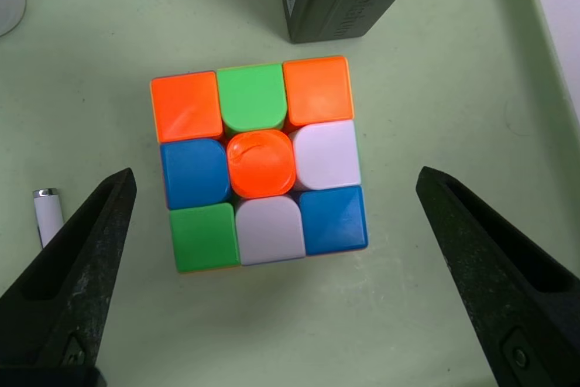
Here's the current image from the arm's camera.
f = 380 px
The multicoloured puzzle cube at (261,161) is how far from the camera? 10.1 cm
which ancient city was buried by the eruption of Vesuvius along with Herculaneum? Pompeii was buried along with Herculaneum in 79 AD.
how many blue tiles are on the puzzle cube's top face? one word Two
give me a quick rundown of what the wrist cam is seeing A puzzle cube with mixed orange, green, blue and pale tiles sits on a light green surface, between two dark gripper fingers. A dark boxy object is partly visible at the top edge, and a pale stick-like item with a shiny metallic end lies on the left.
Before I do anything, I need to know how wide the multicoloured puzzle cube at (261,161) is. 5.2 cm
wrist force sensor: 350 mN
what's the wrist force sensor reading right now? 350 mN
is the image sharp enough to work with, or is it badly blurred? It's sharp enough, with the main object in the middle clearly in focus.
